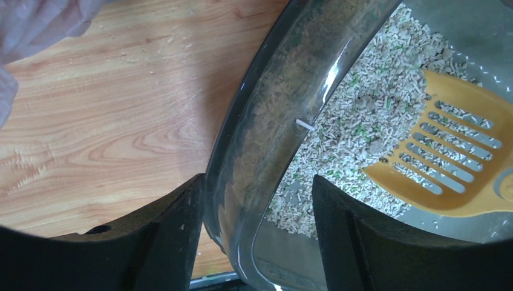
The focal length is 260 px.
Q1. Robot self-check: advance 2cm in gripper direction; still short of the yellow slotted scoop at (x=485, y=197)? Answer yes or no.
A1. no

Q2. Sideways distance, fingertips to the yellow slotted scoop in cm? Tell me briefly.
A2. About 15.6cm right, I think.

